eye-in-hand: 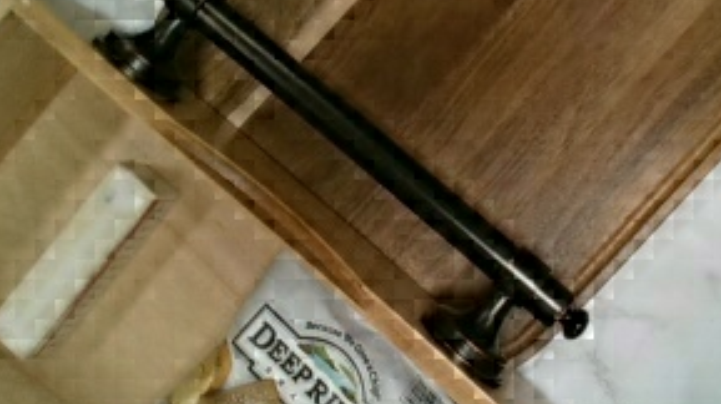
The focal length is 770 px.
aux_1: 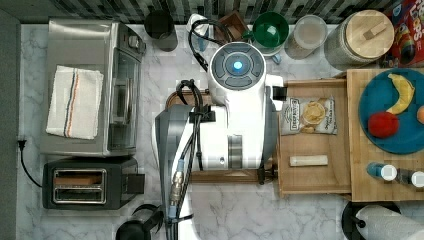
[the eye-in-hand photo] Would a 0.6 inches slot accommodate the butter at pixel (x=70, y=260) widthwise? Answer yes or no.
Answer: No.
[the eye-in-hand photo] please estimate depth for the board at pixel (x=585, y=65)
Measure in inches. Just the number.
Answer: 17.8
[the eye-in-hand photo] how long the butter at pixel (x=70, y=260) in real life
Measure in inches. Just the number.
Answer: 4.7
